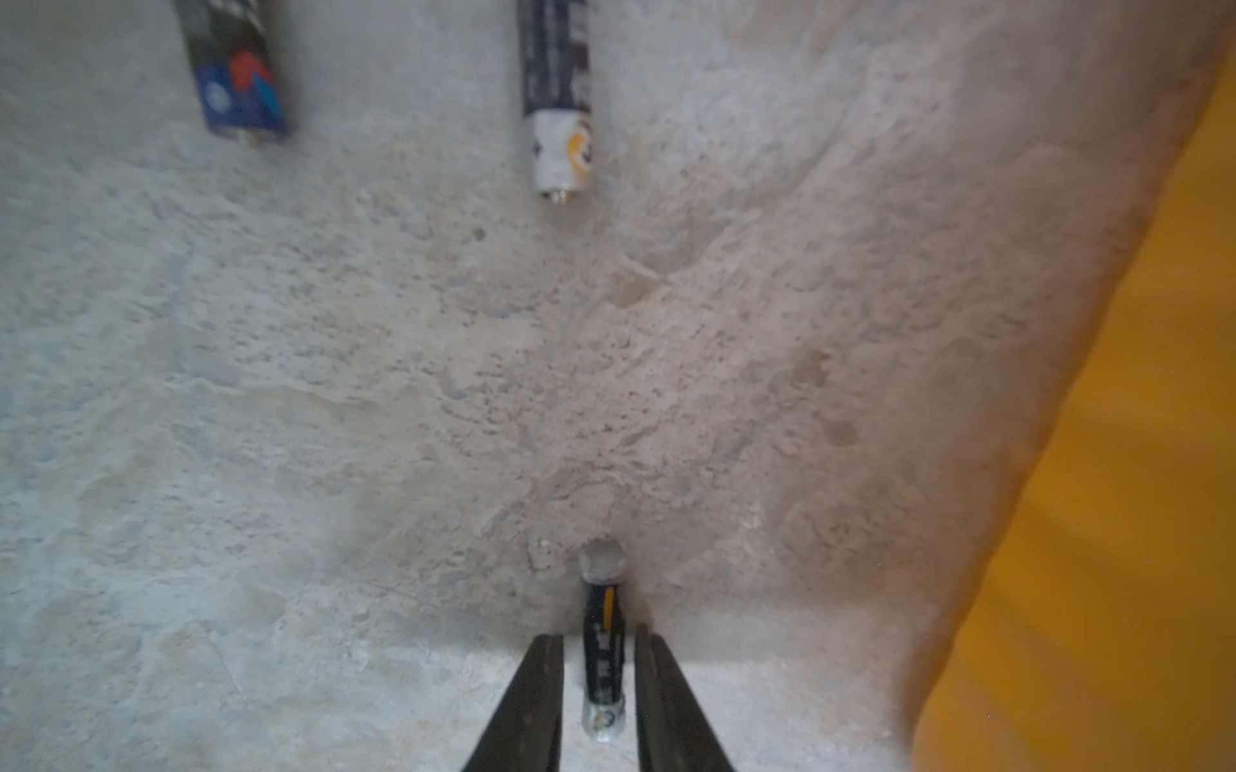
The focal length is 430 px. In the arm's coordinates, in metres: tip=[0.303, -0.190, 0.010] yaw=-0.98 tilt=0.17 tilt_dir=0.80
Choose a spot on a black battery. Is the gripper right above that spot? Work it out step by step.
Black battery: pixel (602, 601)
Where the gripper would land: (603, 645)
Offset right in the image ≈ 0.000 m
Offset up in the image ≈ 0.016 m
Image right, in the arm's axes = (cos(yaw), sin(yaw)) = (cos(-0.98), sin(-0.98)) = (0.557, -0.830)
Image up, in the arm's axes = (-sin(yaw), cos(yaw)) = (0.830, 0.557)
Move = offset right × image right + offset up × image up = 0.000 × (0.557, -0.830) + 0.016 × (0.830, 0.557) = (0.013, 0.009) m
Target = tip + move = (0.303, -0.190) + (0.013, 0.009) = (0.316, -0.181) m
Length of the move = √(0.013² + 0.009²) = 0.016 m
Lined up (within 0.02 m)? 0.016 < 0.02, so yes
